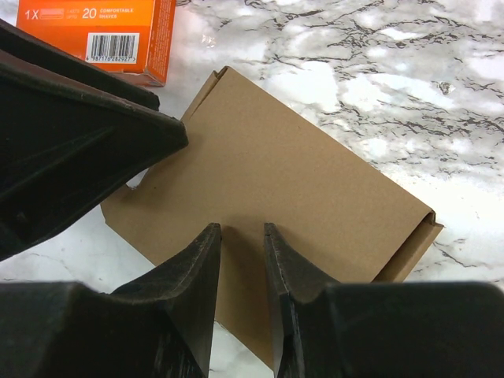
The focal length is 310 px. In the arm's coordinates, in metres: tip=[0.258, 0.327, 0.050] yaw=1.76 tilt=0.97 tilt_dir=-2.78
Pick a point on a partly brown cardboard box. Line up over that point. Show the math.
Partly brown cardboard box: pixel (256, 165)
Going straight down, the gripper lands at: (243, 231)
Gap right in the picture ≈ 0.007 m
Gap up in the picture ≈ 0.032 m
Picture right, in the arm's axes = (cos(yaw), sin(yaw)) = (cos(1.76), sin(1.76)) = (-0.188, 0.982)
Picture up, in the arm's axes = (-sin(yaw), cos(yaw)) = (-0.982, -0.188)
Move = gap right · picture right + gap up · picture up = 0.007 · (-0.188, 0.982) + 0.032 · (-0.982, -0.188) = (-0.033, 0.001) m
Goal = tip + move = (0.258, 0.327) + (-0.033, 0.001) = (0.225, 0.328) m
Length of the move = √((-0.033)² + 0.001²) = 0.033 m
Lined up before the move (within 0.02 m)? 0.033 ≥ 0.02, so no
